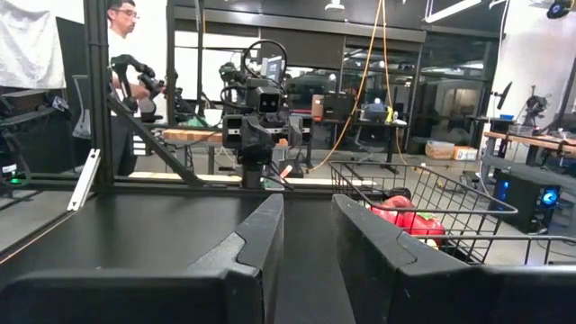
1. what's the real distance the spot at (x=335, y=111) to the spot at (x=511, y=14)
3.59 metres.
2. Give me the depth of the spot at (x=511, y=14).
4.73 metres.
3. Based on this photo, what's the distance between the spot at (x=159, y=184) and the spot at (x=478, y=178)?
3.91 metres.
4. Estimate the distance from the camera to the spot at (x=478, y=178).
3.58 metres.
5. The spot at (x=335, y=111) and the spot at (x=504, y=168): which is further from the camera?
The spot at (x=335, y=111).
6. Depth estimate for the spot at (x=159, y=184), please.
0.74 metres.
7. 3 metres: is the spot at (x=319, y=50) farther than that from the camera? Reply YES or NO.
YES.
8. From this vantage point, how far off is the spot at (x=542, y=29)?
4.33 metres.
